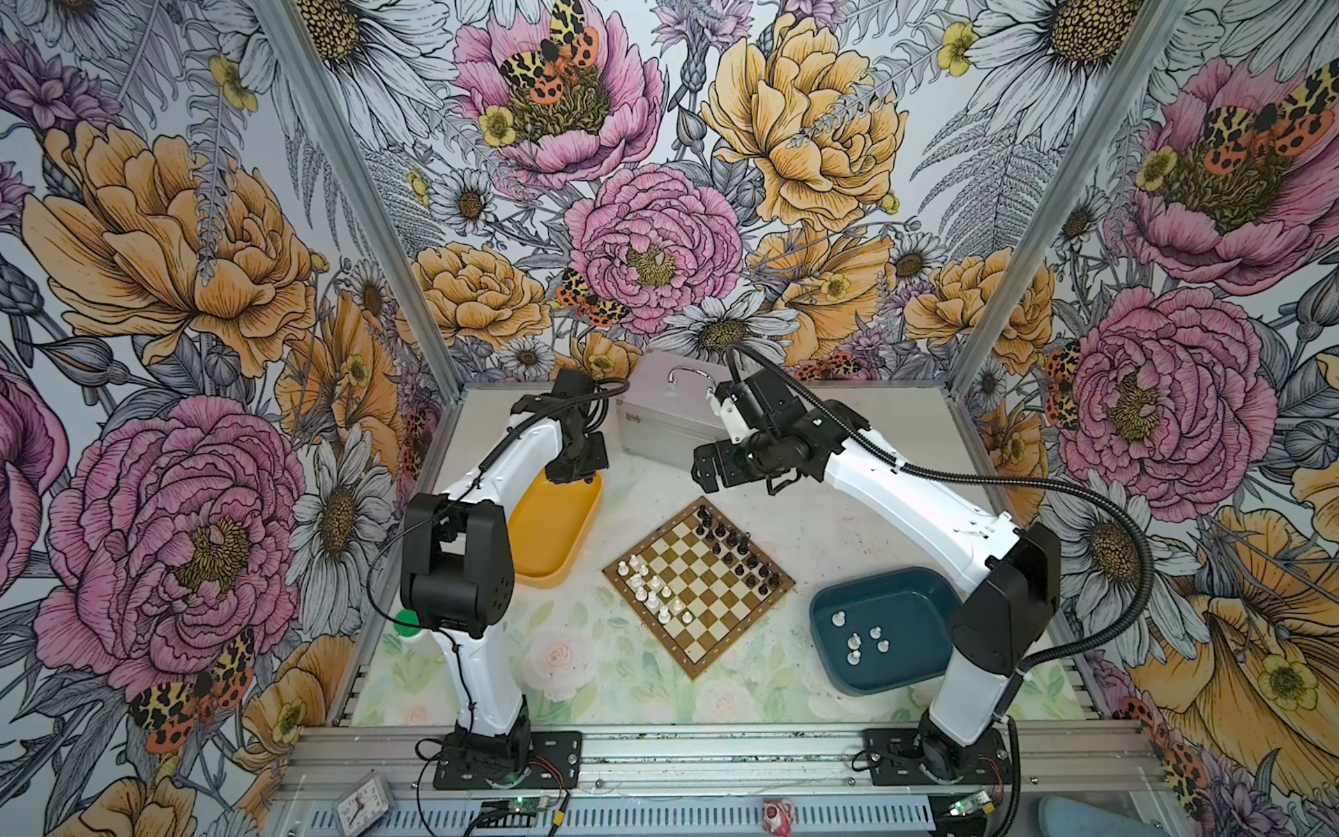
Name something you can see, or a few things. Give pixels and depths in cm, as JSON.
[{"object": "wooden chess board", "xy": [689, 584], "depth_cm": 91.3}, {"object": "aluminium base rail", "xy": [800, 757], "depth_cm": 76.9}]
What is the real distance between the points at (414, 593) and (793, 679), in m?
0.58
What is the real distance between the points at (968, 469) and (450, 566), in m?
1.01
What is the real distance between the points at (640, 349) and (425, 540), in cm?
77.7
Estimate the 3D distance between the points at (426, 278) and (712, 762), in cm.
101.5
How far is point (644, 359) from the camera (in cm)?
108.2
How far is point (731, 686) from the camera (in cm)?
82.1
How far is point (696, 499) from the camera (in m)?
1.04
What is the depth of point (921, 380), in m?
1.30
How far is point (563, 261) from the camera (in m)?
1.05
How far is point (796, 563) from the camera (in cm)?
96.8
